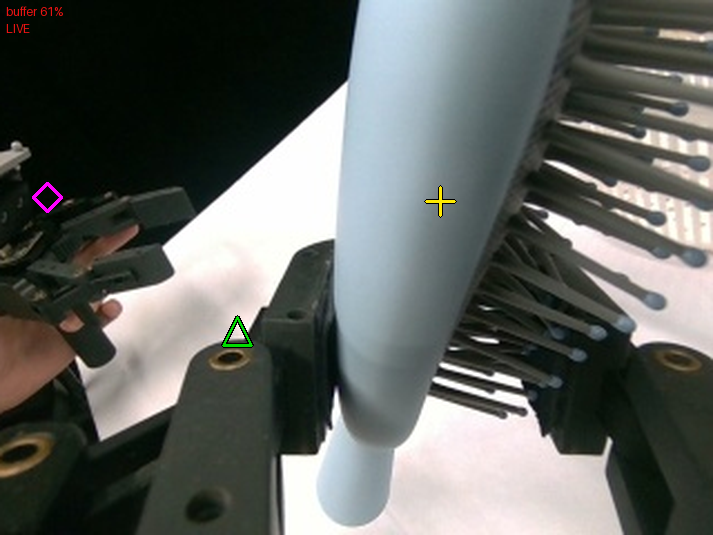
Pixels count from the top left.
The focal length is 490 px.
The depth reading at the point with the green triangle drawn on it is fifteen inches.
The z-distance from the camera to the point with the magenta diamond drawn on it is forty inches.
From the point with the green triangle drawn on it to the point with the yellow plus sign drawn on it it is thirteen inches.
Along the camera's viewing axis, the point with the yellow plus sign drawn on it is two inches out.
